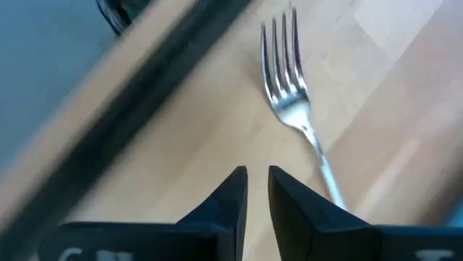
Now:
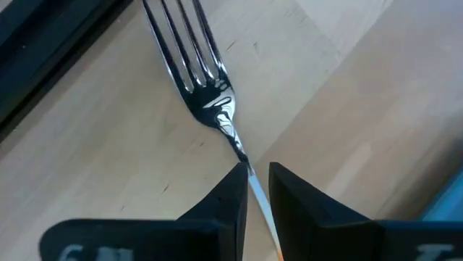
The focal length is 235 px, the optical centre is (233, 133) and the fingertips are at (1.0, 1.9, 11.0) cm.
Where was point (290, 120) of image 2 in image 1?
[352, 119]
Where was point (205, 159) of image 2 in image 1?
[285, 153]
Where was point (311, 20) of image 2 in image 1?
[367, 35]
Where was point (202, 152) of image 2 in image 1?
[283, 146]
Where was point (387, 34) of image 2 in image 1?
[429, 43]
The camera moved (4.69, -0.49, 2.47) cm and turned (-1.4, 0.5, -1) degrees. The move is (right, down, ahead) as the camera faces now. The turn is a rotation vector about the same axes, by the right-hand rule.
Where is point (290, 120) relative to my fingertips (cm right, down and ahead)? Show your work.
Match in image 1: (352, 119)
Lens distortion: small
With the camera's turn undone = (352, 119) rotated by (1.4, -0.5, 1) degrees = (350, 115)
Shift in x = 350 - 290 = 60 px
Pixels from centre = 350 - 233 = 117 px
Depth = (focal length * move right - pixels from centre * move ahead) / shift = (235 * 4.69 - 117 * 2.47) / 60 = (1102.15 - 288.99) / 60 = 813.16 / 60 = 13.6 cm
Right of the camera = (x - centre x) * depth / focal length = (290 - 233) * 13.6 / 235 = 3.3 cm
Down from the camera = (y - centre y) * depth / focal length = (120 - 133) * 13.6 / 235 = -0.8 cm
From the fingertips = (right, down, depth) - fingertips = (3.3, -0.8, 13.6) - (1.0, 1.9, 11.0) = (2.3, -2.7, 2.6) cm
Would the fingertips close on that exact spot? no
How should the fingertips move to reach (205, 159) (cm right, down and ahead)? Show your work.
Match in image 1: (285, 153)
Lens distortion: small
With the camera's turn undone = (285, 153) rotated by (1.4, -0.5, 1) degrees = (282, 148)
Shift in x = 282 - 205 = 77 px
Pixels from centre = 282 - 233 = 49 px
Depth = (focal length * move right - pixels from centre * move ahead) / shift = (235 * 4.69 - 49 * 2.47) / 77 = (1102.15 - 121.03) / 77 = 981.12 / 77 = 12.7 cm
Right of the camera = (x - centre x) * depth / focal length = (205 - 233) * 12.7 / 235 = -1.5 cm
Down from the camera = (y - centre y) * depth / focal length = (159 - 133) * 12.7 / 235 = 1.4 cm
From the fingertips = (right, down, depth) - fingertips = (-1.5, 1.4, 12.7) - (1.0, 1.9, 11.0) = (-2.5, -0.5, 1.7) cm
Would the fingertips close on that exact spot? no
